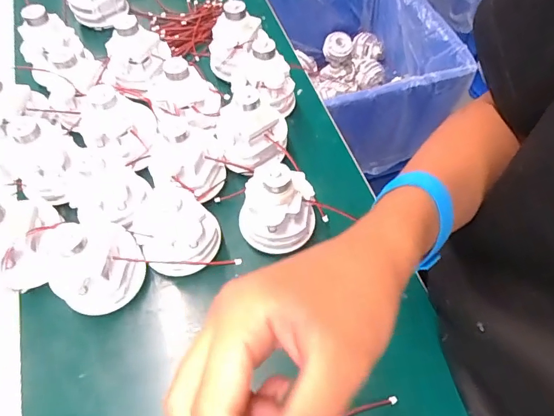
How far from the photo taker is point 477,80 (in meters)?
0.796

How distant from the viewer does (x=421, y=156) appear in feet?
1.035

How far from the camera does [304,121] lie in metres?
0.474

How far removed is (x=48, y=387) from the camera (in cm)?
32.3

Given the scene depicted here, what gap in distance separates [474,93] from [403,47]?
21.3cm

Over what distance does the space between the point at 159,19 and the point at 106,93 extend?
0.232 meters

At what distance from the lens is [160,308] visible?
35.9cm

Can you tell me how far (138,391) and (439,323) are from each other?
9.68 inches

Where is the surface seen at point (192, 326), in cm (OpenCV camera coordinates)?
(-7.2, 10.2, 35.6)

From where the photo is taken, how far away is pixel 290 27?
3.449 ft

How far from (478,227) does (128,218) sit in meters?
0.283

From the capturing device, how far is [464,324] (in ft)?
0.982

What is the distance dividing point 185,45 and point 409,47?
23.25 inches

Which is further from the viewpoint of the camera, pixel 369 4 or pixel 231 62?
pixel 369 4

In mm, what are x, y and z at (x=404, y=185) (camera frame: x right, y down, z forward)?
(80, -14, 257)

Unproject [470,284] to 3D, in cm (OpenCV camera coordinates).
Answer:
(13.7, 5.4, 29.2)

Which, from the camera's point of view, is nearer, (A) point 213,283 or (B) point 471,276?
(B) point 471,276

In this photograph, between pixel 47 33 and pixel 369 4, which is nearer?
pixel 47 33

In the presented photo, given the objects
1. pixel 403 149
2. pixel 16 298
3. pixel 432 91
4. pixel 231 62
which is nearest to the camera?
pixel 16 298

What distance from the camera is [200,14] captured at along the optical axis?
22.34 inches

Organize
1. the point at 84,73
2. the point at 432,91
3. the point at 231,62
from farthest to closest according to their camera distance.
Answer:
the point at 432,91, the point at 231,62, the point at 84,73

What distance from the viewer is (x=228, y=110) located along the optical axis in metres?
0.410

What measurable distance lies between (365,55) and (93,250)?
3.134 feet
